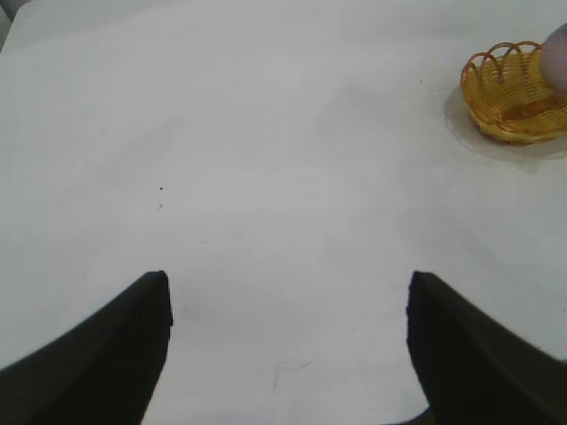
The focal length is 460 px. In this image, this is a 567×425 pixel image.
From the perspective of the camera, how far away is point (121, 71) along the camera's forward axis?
1.764ft

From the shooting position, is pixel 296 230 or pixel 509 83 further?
pixel 509 83

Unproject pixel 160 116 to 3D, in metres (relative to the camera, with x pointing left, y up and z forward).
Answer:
(0.138, 0.091, 0.493)

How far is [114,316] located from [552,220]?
0.406 m

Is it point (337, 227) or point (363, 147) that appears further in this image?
point (363, 147)

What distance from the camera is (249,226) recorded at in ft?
1.348

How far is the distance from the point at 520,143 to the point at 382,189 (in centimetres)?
14.5

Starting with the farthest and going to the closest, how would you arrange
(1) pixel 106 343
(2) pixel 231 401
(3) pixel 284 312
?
(3) pixel 284 312 > (2) pixel 231 401 > (1) pixel 106 343

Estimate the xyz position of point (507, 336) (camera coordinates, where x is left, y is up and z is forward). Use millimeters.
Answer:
(-43, -27, 92)

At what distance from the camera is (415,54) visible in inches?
21.30

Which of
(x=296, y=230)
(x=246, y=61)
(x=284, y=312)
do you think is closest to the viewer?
(x=284, y=312)

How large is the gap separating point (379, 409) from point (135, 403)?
0.864ft

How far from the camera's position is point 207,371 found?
13.39 inches

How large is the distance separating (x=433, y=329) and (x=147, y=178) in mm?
382

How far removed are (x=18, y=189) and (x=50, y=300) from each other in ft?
0.429

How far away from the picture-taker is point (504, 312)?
0.356 m

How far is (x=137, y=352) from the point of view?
0.098m

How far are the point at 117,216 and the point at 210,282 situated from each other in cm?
11.4

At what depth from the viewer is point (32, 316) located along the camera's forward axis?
1.215 feet

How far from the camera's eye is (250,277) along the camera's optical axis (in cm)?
38.2

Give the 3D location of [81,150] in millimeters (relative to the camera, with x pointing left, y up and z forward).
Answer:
(211, 51, 468)

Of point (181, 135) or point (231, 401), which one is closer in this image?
point (231, 401)

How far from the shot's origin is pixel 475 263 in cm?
38.2
